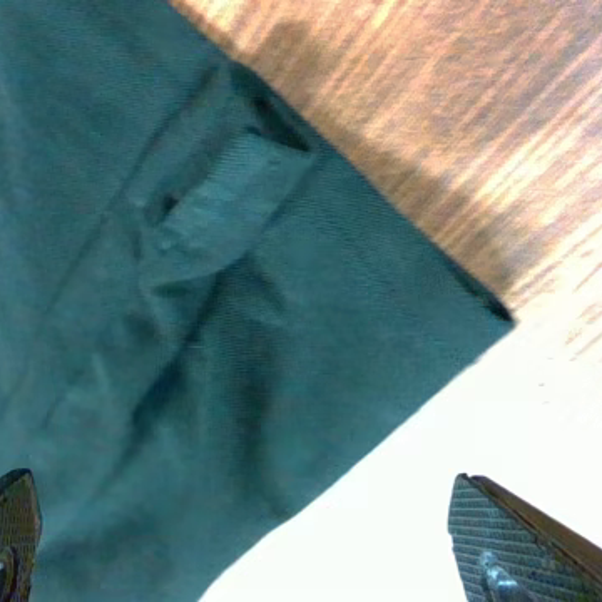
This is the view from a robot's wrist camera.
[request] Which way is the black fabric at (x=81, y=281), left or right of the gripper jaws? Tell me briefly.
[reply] It's left for the black fabric at (x=81, y=281).
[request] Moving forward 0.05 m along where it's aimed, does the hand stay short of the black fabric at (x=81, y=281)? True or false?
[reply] true
